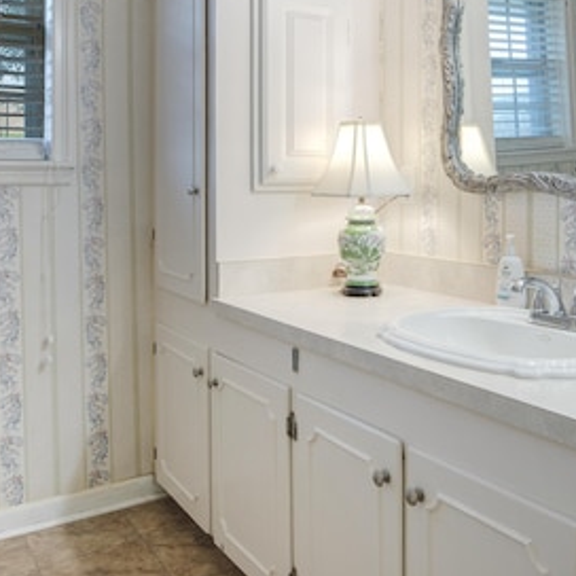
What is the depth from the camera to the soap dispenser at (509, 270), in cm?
177.2
